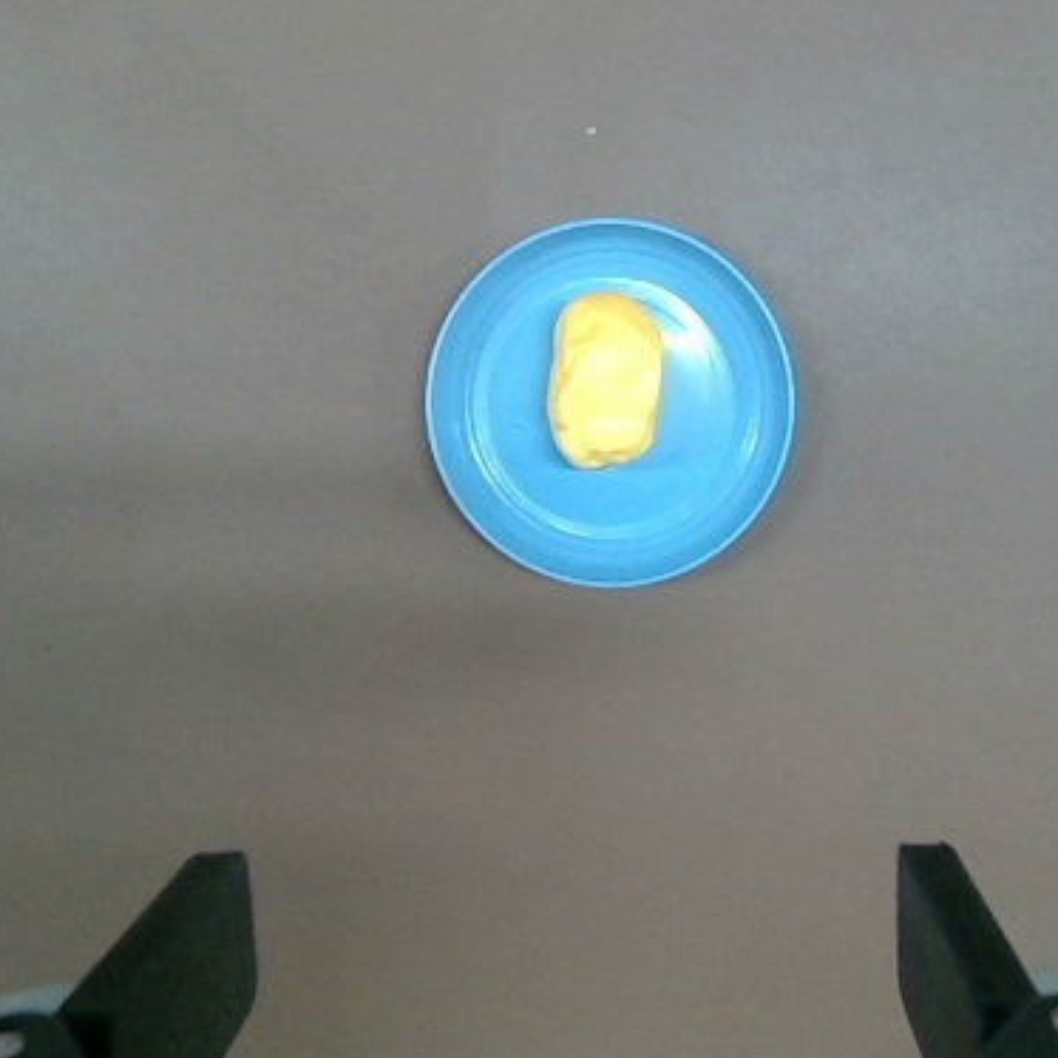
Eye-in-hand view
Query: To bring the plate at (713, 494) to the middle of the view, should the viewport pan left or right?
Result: Right.
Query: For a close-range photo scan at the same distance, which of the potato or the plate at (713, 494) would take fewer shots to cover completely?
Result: The potato.
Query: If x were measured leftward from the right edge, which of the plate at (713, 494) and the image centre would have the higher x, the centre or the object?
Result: The centre.
